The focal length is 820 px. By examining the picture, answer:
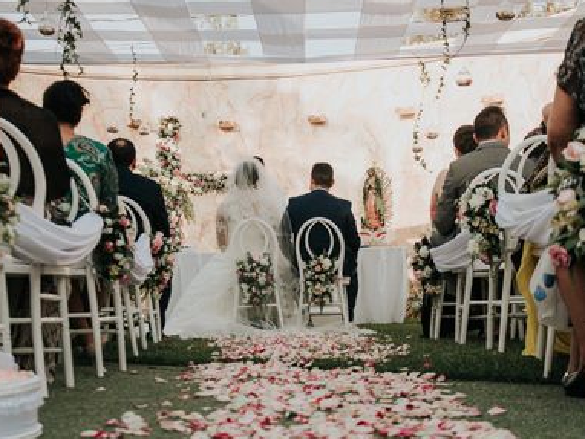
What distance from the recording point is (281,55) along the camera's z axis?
11.4 metres

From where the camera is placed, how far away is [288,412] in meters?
2.29

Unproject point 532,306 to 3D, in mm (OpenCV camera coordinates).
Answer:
(989, 362, 3371)

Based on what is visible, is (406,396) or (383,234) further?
(383,234)

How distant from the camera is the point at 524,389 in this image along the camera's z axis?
2.83 meters

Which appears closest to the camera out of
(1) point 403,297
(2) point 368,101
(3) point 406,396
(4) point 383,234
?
(3) point 406,396

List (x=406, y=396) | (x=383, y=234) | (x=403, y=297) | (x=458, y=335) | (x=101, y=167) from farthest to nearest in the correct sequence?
1. (x=383, y=234)
2. (x=403, y=297)
3. (x=458, y=335)
4. (x=101, y=167)
5. (x=406, y=396)

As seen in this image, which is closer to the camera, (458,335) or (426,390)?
(426,390)

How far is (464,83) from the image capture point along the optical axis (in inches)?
373

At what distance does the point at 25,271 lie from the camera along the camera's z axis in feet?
8.73

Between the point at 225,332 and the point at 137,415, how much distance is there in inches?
153

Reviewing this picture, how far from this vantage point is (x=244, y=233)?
652 centimetres

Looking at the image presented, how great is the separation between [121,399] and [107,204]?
4.65 feet

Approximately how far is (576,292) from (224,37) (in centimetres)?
826

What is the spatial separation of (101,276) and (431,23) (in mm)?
7278

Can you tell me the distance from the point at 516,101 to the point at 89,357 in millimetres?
8883

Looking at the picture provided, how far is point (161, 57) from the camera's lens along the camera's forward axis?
36.9 feet

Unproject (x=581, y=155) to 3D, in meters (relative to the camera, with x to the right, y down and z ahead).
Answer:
(0.79, -0.18, 2.27)

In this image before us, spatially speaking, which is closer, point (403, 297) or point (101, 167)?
point (101, 167)

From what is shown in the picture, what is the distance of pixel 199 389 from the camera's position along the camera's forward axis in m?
2.90

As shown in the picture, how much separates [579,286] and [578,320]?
11 cm

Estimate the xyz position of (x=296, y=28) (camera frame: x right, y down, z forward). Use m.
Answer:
(0.04, -2.32, 10.09)

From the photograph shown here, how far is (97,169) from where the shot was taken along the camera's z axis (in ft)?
12.8
